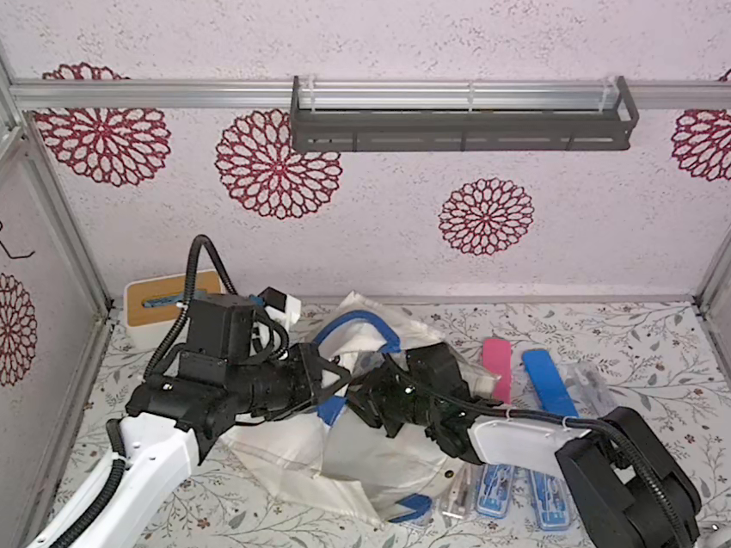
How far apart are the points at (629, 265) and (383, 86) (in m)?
0.603
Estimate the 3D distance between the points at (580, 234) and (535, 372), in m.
0.277
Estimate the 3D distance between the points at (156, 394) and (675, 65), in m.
0.867
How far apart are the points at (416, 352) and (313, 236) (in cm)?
42.8
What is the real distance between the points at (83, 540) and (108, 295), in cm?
90.4
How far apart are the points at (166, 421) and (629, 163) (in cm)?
87.9
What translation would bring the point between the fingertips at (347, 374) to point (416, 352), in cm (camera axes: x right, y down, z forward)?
8.8, -2.9, 4.6
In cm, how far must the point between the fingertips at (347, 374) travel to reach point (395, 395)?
12.0
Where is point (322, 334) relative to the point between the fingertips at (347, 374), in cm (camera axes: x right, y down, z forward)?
-4.0, -5.5, 10.4
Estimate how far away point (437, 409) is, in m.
0.818
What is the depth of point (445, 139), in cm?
90.3
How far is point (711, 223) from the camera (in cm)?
115.7
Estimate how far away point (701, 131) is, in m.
1.017
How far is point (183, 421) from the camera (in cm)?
55.3
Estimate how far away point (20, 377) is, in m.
1.022
